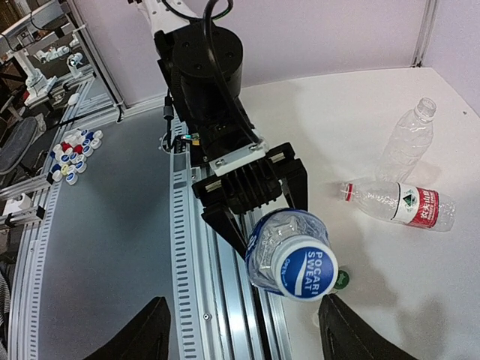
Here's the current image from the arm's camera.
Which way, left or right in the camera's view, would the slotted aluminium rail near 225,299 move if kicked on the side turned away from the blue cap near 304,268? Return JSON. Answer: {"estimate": "right"}
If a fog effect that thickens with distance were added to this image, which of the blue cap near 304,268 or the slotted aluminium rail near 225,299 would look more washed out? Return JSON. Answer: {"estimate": "the slotted aluminium rail"}
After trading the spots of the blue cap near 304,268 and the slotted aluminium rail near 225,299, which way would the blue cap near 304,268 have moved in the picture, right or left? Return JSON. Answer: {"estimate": "left"}
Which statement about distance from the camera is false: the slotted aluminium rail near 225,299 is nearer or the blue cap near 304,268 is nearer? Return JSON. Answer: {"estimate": "the slotted aluminium rail is nearer"}
